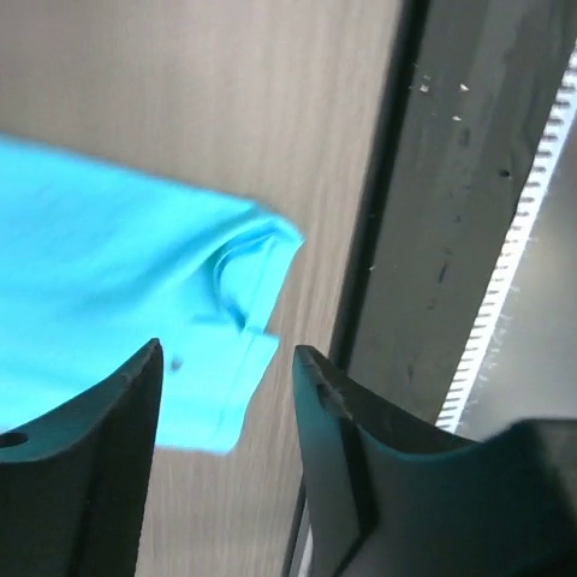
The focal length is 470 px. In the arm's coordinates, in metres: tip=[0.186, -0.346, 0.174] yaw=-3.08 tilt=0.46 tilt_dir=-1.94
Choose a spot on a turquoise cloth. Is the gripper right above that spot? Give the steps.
Turquoise cloth: pixel (19, 265)
Spot straight below the gripper: (179, 207)
Gap right in the picture ~ -0.099 m
Gap up in the picture ~ -0.030 m
Picture right, in the arm's axes = (cos(yaw), sin(yaw)) = (cos(-3.08), sin(-3.08)) = (-0.998, -0.062)
Picture up, in the arm's axes = (-sin(yaw), cos(yaw)) = (0.062, -0.998)
Move = gap right * picture right + gap up * picture up = -0.099 * (-0.998, -0.062) + (-0.030) * (0.062, -0.998) = (0.097, 0.036) m
Goal = tip + move = (0.186, -0.346) + (0.097, 0.036) = (0.283, -0.310) m
Length of the move = sqrt(0.097**2 + 0.036**2) = 0.103 m
Lined up (within 0.02 m)? 0.103 >= 0.02, so no
